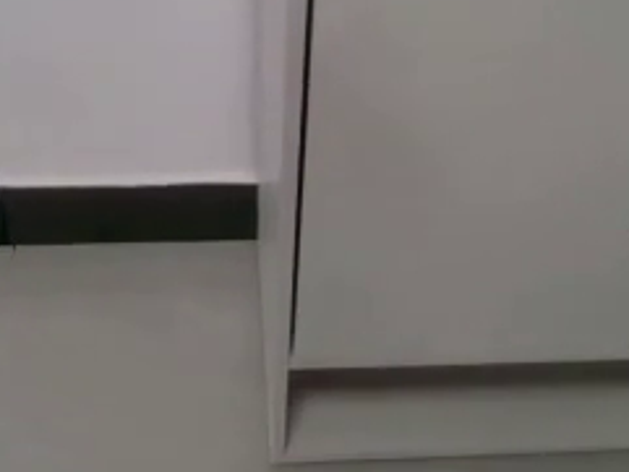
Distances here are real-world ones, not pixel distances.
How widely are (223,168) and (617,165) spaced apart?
1.147 ft

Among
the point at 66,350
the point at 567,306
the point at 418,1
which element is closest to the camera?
the point at 418,1

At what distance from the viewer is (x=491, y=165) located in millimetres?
427

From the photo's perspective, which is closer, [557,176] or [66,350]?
[557,176]

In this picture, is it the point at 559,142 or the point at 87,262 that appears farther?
the point at 87,262

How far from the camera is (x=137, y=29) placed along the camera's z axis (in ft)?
2.00

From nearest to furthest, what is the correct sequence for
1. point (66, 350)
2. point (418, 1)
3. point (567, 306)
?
point (418, 1) → point (567, 306) → point (66, 350)

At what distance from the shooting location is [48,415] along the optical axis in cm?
61.7

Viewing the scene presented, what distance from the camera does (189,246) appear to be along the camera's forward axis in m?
0.74

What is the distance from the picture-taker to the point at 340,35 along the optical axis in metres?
0.36

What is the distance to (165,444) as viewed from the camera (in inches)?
24.03

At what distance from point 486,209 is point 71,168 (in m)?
0.37

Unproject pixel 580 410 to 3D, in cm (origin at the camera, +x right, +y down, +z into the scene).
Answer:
(19.5, 12.9, 64.4)

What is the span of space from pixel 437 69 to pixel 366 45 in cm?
3.6

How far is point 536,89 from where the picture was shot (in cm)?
39.9

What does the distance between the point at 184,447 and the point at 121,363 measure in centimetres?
8.8

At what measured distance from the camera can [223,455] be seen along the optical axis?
1.994 feet

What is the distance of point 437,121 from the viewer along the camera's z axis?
404 millimetres

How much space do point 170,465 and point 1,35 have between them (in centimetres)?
33.3

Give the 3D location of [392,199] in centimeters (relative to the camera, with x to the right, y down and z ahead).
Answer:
(3.8, -1.9, 43.5)

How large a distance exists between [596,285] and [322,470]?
0.769 feet

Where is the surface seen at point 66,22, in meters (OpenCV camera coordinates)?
(-0.180, -0.154, 0.600)

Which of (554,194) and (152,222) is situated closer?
(554,194)
